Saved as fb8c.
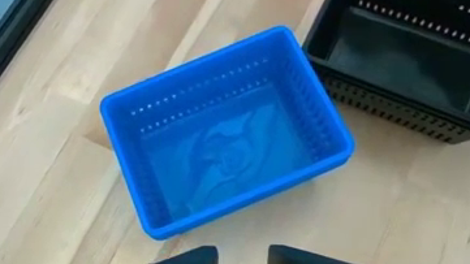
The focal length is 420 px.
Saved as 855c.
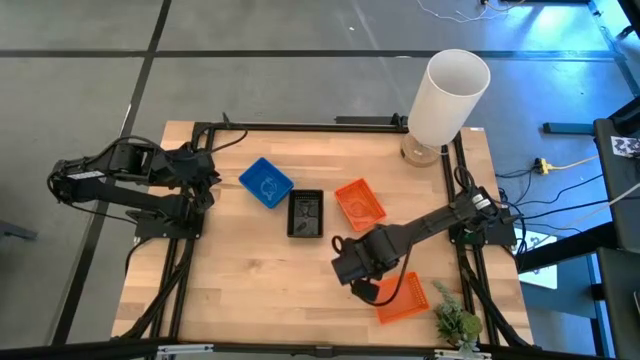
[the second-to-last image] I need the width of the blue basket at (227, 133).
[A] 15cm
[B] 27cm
[A] 15cm

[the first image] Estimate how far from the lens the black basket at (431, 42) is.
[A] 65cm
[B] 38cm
[B] 38cm

